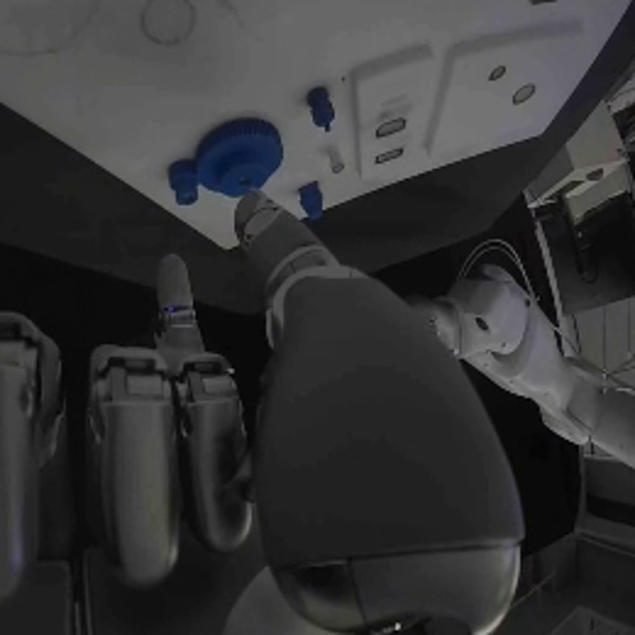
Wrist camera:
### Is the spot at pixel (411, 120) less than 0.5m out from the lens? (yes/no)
yes

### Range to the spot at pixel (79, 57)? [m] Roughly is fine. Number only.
0.10

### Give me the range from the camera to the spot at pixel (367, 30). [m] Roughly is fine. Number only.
0.15

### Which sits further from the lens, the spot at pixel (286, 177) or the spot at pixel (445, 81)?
spot at pixel (286, 177)

